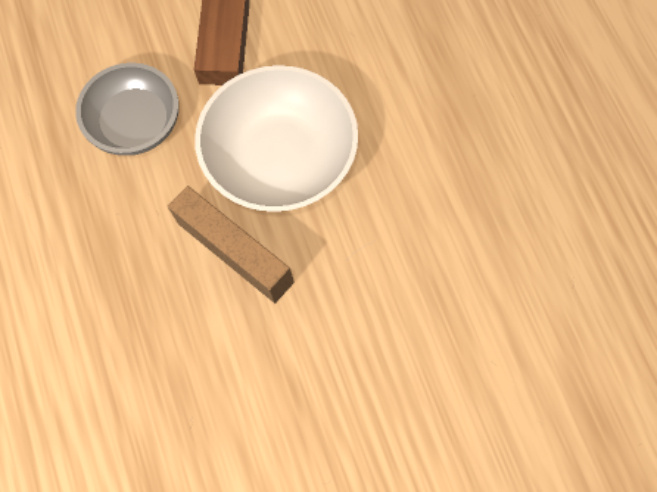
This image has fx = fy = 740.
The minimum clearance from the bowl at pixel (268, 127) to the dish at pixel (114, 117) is 1.7 cm.
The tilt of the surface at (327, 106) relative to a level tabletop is 50 deg.
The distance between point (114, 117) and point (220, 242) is 11.8 cm.
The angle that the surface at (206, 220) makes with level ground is 0 deg.
